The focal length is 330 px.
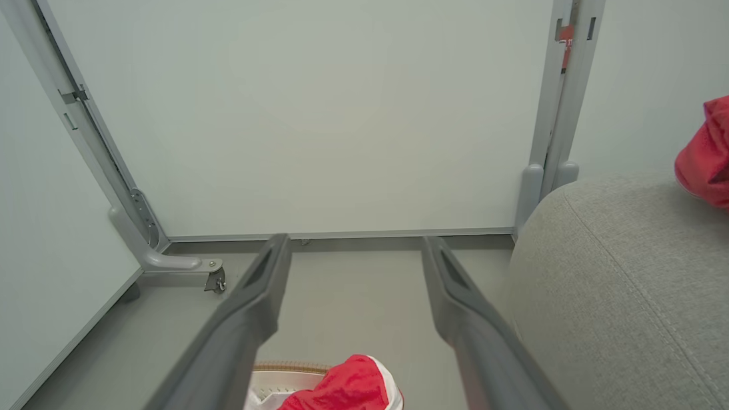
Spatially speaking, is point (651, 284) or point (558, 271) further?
point (558, 271)

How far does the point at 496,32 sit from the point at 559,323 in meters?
0.508

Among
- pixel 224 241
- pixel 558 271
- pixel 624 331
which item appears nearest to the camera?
pixel 624 331

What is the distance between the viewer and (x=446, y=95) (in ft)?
2.222

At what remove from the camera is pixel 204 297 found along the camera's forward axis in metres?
0.825

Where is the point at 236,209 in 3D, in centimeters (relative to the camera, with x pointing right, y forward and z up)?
(-34.8, 87.1, -1.0)

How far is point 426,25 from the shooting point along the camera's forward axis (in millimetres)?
624

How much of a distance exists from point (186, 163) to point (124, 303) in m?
0.433

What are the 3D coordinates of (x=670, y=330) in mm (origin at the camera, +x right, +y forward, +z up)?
(237, 243, -96)

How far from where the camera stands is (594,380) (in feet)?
0.920

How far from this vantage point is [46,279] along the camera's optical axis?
0.579 metres

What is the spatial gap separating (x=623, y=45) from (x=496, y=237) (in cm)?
47.5

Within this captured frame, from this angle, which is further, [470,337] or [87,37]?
[87,37]

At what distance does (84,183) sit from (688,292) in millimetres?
995

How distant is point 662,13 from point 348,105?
55.2 centimetres

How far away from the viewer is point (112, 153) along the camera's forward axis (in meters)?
0.816

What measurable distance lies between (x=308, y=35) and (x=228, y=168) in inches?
14.32

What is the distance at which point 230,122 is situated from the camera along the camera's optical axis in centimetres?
75.4

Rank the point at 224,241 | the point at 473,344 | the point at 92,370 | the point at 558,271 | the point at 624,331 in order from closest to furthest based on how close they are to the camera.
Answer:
the point at 473,344 → the point at 624,331 → the point at 558,271 → the point at 92,370 → the point at 224,241

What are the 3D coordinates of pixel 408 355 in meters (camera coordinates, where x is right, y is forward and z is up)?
(0.088, 0.617, -0.297)

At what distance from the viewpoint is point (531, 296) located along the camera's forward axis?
42.5 cm

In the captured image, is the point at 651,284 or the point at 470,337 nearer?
the point at 470,337

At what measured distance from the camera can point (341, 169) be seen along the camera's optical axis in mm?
779
